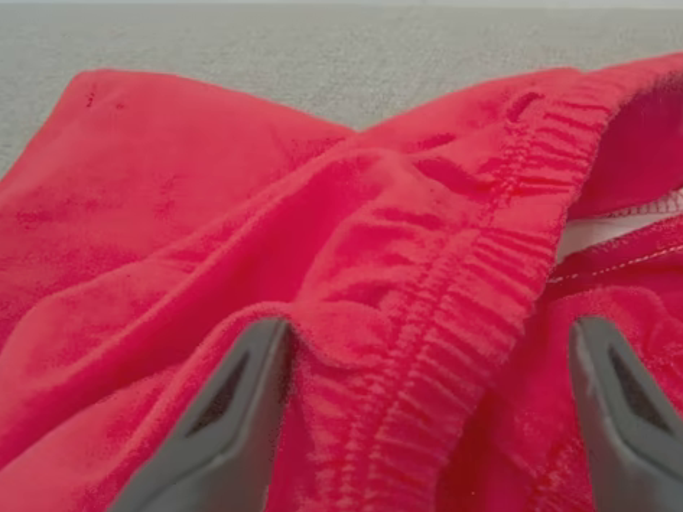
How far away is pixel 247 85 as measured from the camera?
0.939 ft

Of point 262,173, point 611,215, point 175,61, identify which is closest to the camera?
point 611,215

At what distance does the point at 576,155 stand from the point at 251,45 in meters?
0.217

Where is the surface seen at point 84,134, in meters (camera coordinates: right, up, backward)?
(-0.071, 0.034, -0.211)

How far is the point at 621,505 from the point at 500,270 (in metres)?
0.044

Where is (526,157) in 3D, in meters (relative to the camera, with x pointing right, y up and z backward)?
(0.034, 0.018, -0.127)

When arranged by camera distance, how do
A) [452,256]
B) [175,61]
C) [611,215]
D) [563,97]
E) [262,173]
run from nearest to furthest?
[452,256] < [563,97] < [611,215] < [262,173] < [175,61]

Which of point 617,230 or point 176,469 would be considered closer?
point 176,469

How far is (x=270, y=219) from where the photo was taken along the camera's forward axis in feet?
0.439

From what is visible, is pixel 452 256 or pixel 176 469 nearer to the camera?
pixel 176 469

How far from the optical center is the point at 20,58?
338mm

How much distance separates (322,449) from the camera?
3.88 inches

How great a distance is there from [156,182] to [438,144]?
0.270ft

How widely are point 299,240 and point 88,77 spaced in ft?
0.473

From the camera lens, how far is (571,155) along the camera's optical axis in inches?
4.94

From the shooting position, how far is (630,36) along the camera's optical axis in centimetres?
27.3

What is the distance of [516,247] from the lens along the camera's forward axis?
0.114 m

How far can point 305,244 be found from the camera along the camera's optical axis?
13.5 centimetres

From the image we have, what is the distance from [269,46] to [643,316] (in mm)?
220

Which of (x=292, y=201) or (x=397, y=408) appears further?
(x=292, y=201)

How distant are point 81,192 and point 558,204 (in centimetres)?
12.6

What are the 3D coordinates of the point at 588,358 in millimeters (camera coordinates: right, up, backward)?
(33, -14, -91)

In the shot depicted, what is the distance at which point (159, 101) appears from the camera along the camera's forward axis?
0.216 meters
